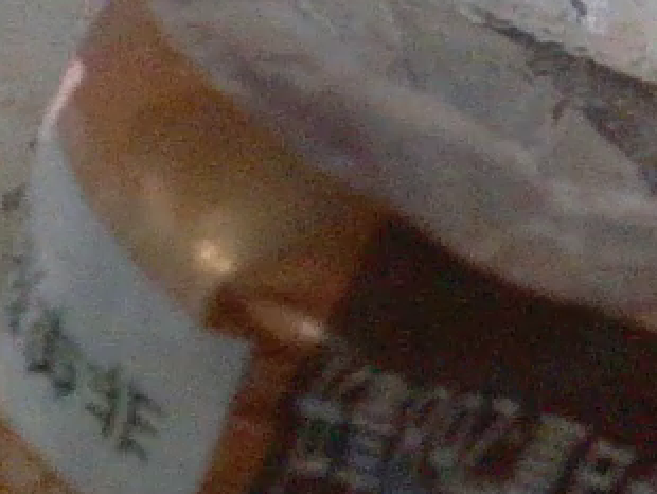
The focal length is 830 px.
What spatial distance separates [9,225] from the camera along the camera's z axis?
8.5 centimetres

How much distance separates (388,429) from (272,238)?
0.014 m

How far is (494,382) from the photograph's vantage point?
0.055 meters

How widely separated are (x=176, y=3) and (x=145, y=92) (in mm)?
13

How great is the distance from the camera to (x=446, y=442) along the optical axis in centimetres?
5.5

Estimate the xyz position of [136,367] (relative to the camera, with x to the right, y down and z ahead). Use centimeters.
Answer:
(-1.3, 0.8, 5.5)

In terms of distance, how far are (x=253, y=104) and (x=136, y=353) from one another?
1.9cm

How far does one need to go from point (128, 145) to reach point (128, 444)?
0.020 metres

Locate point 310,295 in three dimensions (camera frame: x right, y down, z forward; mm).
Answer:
(-1, 3, 53)

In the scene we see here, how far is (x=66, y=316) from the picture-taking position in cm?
5.7

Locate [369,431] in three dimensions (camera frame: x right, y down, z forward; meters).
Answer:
(0.003, 0.012, 0.054)

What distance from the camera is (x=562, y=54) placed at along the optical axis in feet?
0.295

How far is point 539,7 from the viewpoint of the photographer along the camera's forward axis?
0.294ft

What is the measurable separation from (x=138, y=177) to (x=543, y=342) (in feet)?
0.095

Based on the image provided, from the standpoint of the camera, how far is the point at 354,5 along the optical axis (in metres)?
0.077

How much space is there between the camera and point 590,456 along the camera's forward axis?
0.055 metres

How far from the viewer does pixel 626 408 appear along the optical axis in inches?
2.21
